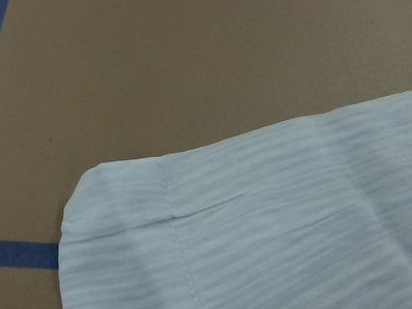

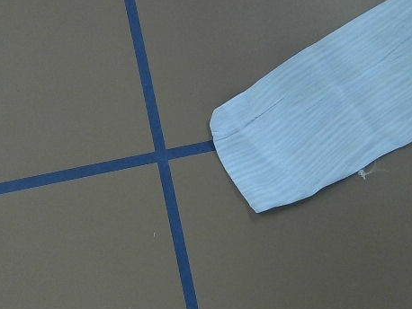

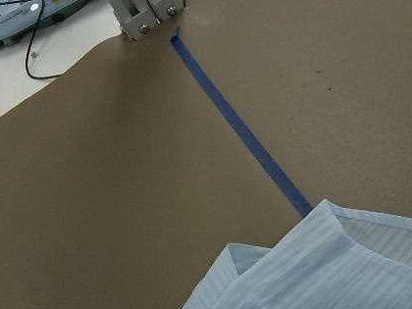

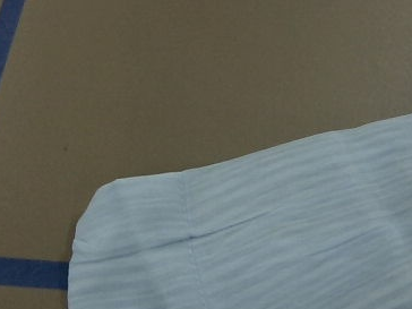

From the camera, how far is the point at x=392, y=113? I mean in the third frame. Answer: 31.8 centimetres
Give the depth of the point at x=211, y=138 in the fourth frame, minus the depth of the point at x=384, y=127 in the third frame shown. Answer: -8.4 centimetres
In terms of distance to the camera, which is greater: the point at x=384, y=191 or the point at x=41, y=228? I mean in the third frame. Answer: the point at x=41, y=228
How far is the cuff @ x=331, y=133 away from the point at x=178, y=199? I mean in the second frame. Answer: 15.4 centimetres
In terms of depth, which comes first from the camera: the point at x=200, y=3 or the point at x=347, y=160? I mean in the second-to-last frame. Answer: the point at x=347, y=160
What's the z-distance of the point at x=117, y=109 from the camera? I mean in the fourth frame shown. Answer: 23.0 centimetres
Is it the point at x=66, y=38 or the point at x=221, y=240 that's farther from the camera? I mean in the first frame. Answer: the point at x=66, y=38
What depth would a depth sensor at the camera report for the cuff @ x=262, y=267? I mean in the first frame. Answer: 19.2 centimetres
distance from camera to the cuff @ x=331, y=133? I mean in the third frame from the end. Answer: 39.2 centimetres
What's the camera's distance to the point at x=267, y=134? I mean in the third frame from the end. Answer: 38.7 centimetres
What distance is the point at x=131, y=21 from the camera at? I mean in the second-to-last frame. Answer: 45.1 centimetres
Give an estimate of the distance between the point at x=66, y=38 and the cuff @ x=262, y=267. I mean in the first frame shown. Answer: 14.3 centimetres
